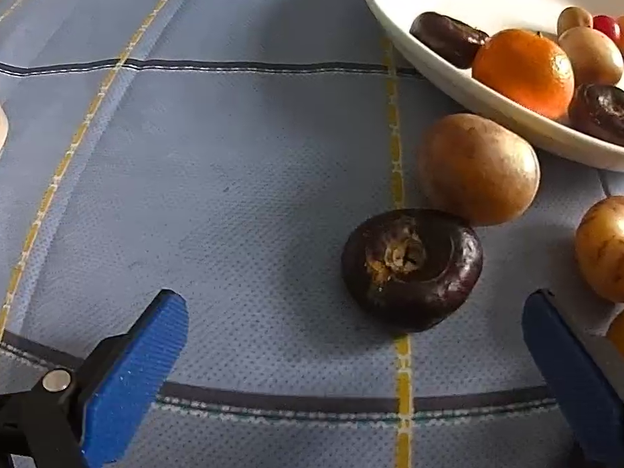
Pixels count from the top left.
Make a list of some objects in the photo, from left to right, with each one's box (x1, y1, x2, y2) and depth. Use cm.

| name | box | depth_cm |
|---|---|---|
| brown round fruit | [341, 210, 483, 332] | 12.8 |
| brown round fruit | [418, 114, 540, 226] | 13.2 |
| brown round fruit | [557, 6, 593, 37] | 23.1 |
| brown round fruit | [558, 26, 624, 86] | 19.8 |
| red cherry tomato | [593, 15, 621, 44] | 23.3 |

